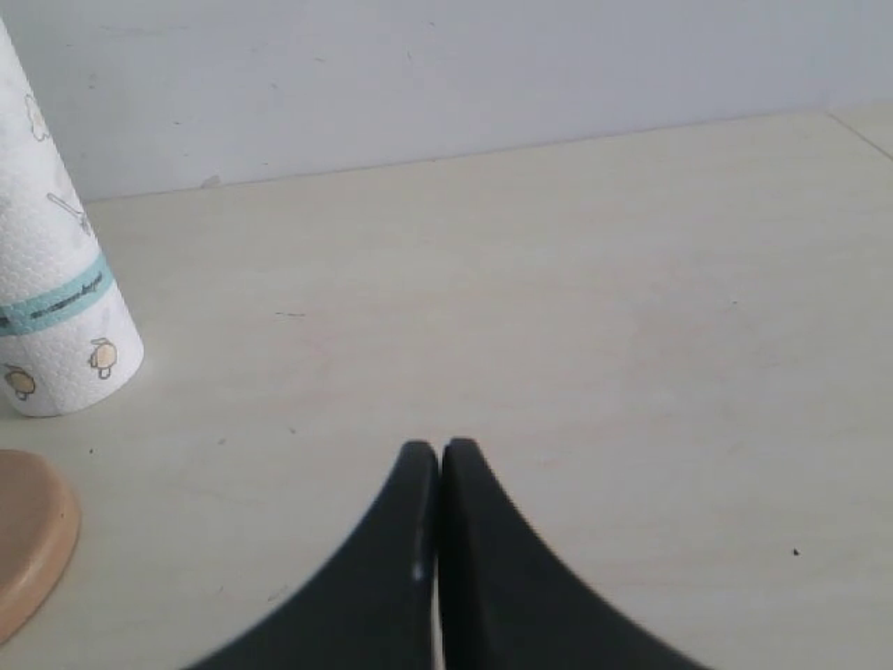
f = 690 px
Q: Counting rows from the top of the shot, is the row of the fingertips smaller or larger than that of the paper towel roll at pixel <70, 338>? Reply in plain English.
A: The row number is larger for the fingertips.
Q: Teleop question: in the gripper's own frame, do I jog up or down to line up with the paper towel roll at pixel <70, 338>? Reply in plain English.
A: In gripper coordinates, the vertical direction toward the paper towel roll at pixel <70, 338> is down.
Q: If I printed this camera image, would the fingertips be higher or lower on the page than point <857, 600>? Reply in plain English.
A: The fingertips are higher in the camera image.
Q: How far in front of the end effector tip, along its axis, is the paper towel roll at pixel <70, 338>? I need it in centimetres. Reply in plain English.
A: The along-axis distance from the fingertips to the paper towel roll at pixel <70, 338> works out to 26.9cm.
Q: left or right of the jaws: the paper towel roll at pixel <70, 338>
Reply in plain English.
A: To center on the paper towel roll at pixel <70, 338>, the arm must translate left.
